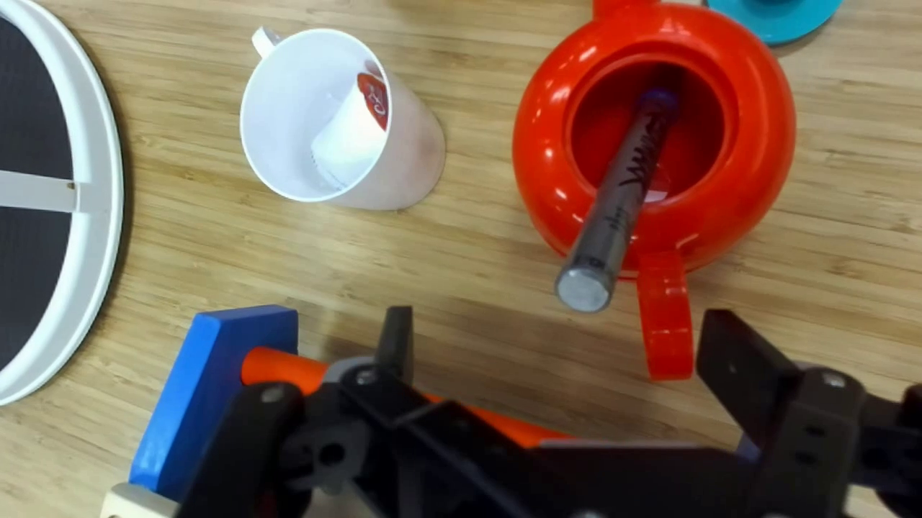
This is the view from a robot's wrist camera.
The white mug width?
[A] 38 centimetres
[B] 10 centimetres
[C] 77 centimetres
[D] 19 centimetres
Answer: B
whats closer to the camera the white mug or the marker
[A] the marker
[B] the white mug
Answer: A
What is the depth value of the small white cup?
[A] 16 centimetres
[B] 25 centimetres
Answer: B
